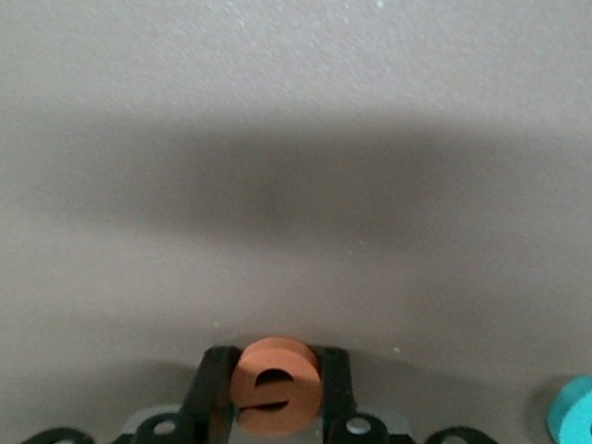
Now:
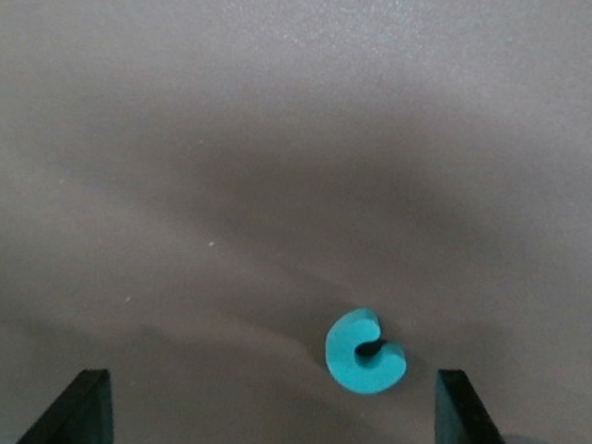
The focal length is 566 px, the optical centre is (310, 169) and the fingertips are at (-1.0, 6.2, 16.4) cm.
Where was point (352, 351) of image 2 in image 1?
[588, 428]
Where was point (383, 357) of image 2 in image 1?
out of view
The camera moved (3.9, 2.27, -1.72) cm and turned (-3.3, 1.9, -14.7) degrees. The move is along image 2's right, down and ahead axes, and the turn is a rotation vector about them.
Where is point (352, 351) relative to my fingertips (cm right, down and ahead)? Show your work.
In image 1: (588, 428)
Lens distortion: small
Corrected for the turn = (588, 428) rotated by (3.3, -1.9, 14.7) degrees = (491, 443)
Disparity in x = 491 - 352 = 139 px
Pixels from centre = 491 - 310 = 181 px
Depth = (focal length * move right - pixels from centre * move ahead) / disparity = (566 * 3.9 - 181 * (-1.72)) / 139 = (2207.4 - (-311.32)) / 139 = 2518.72 / 139 = 18.1 cm
Right of the camera = (x - centre x) * depth / focal length = (352 - 310) * 18.1 / 566 = 1.3 cm
Down from the camera = (y - centre y) * depth / focal length = (351 - 169) * 18.1 / 566 = 5.8 cm
Offset = (right, down, depth) - fingertips = (1.3, 5.8, 18.1) - (-1.0, 6.2, 16.4) = (2.3, -0.4, 1.7) cm
Between the fingers? no
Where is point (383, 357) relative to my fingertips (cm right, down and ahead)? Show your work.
In image 1: out of view, so can't triangulate
Estimated depth ≈ 17.4 cm
Right of the camera = (x - centre x) * depth / focal length = (383 - 310) * 17.4 / 566 = 2.2 cm
Down from the camera = (y - centre y) * depth / focal length = (357 - 169) * 17.4 / 566 = 5.8 cm
Offset = (right, down, depth) - fingertips = (2.2, 5.8, 17.4) - (-1.0, 6.2, 16.4) = (3.2, -0.4, 1.0) cm
Between the fingers? maybe
